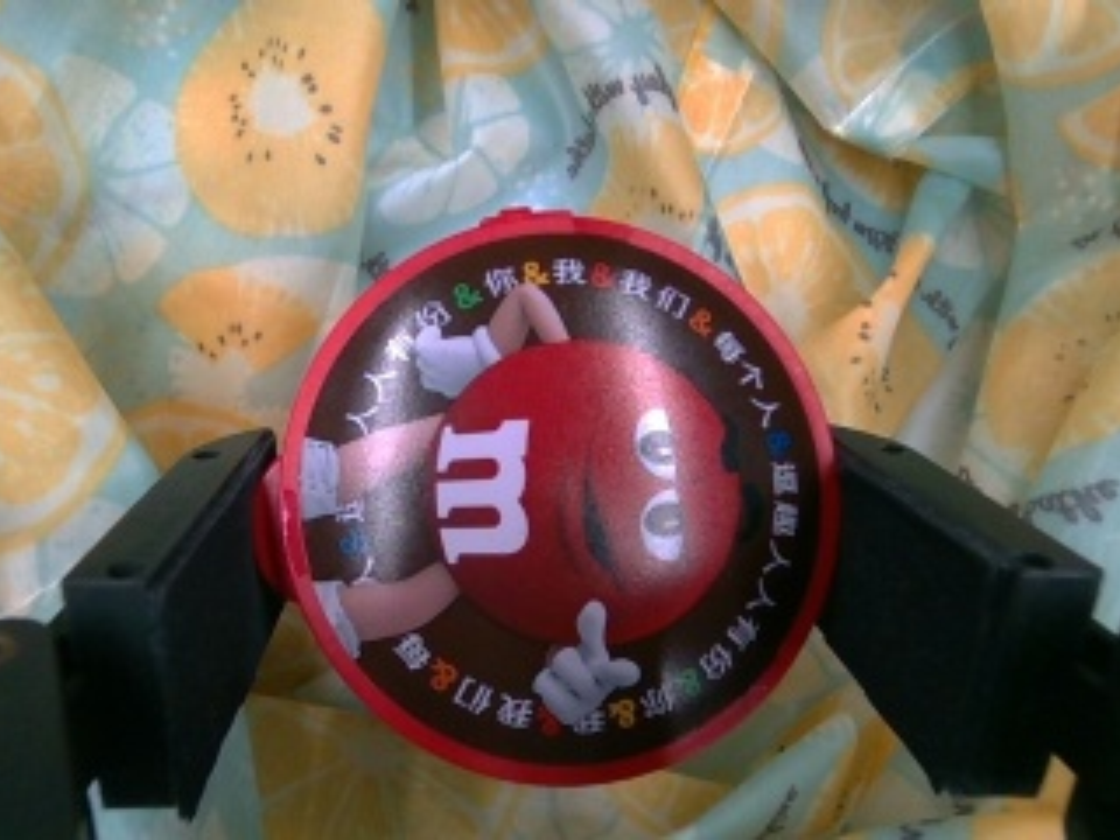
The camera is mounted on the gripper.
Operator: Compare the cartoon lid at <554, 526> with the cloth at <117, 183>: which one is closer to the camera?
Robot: cartoon lid
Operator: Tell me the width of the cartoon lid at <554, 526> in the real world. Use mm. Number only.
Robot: 64
